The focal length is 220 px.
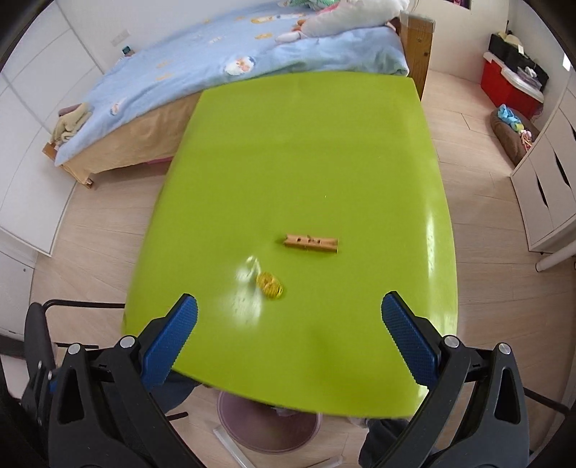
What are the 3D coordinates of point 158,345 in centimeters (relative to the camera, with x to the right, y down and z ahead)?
(-5.0, 4.3, 6.8)

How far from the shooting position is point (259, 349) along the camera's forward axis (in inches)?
8.42

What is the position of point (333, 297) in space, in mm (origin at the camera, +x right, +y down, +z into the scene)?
(48, 67, 222)

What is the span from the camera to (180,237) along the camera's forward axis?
290mm

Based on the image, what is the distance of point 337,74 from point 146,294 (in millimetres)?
540

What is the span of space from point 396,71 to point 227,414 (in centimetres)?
81.6

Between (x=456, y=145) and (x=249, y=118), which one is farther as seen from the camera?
(x=456, y=145)

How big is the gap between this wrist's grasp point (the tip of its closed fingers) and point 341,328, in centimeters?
11.3

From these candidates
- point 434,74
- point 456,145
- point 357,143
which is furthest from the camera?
point 434,74

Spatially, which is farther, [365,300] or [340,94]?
[340,94]

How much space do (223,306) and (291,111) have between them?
1.075ft

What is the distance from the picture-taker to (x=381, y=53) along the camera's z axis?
0.326 metres

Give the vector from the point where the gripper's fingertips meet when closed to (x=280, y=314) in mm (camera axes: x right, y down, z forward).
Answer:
(-9, 49, 96)

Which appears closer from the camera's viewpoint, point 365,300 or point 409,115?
point 365,300

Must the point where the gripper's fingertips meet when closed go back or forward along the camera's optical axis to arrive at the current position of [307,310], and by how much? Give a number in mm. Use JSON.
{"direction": "forward", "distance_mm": 92}

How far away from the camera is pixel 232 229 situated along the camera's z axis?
0.276m

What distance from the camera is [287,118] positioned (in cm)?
33.9

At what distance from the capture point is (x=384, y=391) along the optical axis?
17.0 cm

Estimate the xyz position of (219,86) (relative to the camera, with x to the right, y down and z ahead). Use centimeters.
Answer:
(-17.2, -36.7, 44.5)

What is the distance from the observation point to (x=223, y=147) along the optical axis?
342 millimetres

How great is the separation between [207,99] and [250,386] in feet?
1.822

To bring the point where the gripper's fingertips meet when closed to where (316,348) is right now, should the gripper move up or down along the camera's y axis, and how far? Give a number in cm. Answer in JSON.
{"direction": "down", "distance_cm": 8.1}

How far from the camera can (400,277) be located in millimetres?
216

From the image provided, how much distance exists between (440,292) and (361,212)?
0.136 meters

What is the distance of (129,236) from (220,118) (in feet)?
2.600

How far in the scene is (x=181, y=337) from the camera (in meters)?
0.088

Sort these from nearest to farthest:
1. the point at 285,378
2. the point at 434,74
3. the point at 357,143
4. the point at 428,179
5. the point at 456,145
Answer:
the point at 285,378, the point at 428,179, the point at 357,143, the point at 456,145, the point at 434,74
